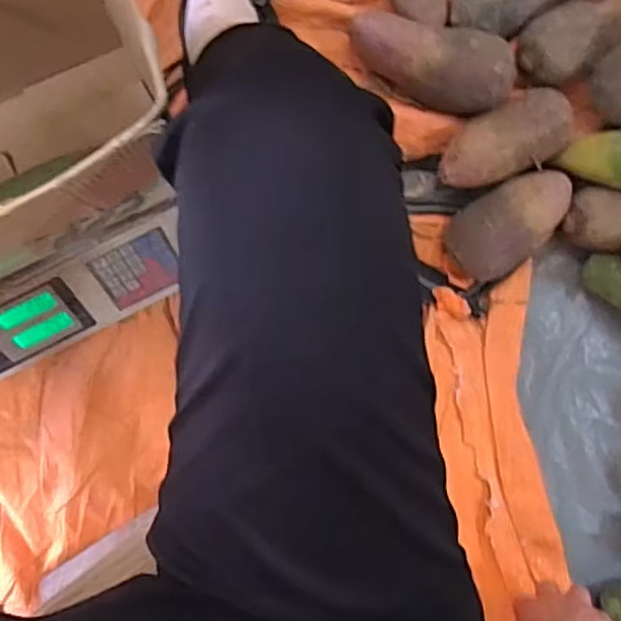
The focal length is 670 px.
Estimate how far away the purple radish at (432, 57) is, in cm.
65.8
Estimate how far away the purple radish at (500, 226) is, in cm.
67.2
